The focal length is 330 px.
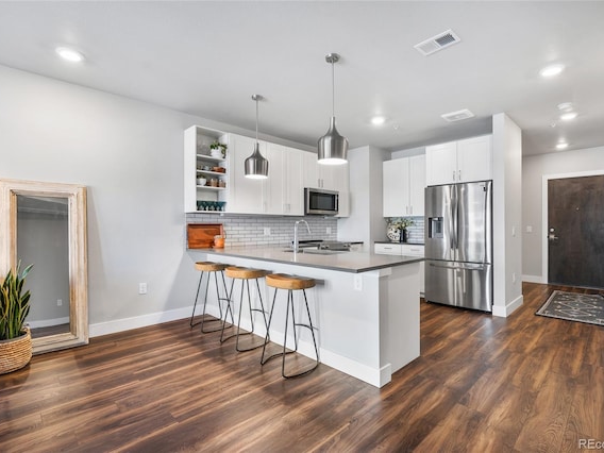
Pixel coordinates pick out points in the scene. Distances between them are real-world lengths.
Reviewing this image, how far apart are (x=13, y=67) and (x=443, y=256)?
5163mm

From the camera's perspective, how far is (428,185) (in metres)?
4.90

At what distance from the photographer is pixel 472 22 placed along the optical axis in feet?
7.24

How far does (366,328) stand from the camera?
2.39 meters

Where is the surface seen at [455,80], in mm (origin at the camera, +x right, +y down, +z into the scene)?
(1452, -1381, 3054)

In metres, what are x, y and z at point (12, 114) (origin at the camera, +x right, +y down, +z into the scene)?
(-2.57, -1.00, 2.93)

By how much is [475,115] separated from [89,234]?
4.58 m

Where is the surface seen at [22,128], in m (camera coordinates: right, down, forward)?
(-2.51, -0.89, 2.98)

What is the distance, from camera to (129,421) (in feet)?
6.35

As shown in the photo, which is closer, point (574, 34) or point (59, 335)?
point (574, 34)

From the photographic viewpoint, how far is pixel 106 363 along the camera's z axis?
274cm

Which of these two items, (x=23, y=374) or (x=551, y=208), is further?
(x=551, y=208)

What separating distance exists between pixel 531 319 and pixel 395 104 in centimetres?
303

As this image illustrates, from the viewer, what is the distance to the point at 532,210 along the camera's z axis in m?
6.26

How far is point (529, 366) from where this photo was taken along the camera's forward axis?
2601mm

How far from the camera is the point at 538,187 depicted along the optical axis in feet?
20.3

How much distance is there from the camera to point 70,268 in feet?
10.5

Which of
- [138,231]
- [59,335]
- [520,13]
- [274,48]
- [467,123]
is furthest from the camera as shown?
[467,123]

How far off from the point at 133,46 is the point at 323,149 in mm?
1663

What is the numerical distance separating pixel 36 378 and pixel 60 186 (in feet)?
5.52

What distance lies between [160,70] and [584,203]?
6923mm

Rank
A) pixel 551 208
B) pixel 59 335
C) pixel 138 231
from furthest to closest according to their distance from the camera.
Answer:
pixel 551 208, pixel 138 231, pixel 59 335

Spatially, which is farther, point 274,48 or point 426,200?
point 426,200
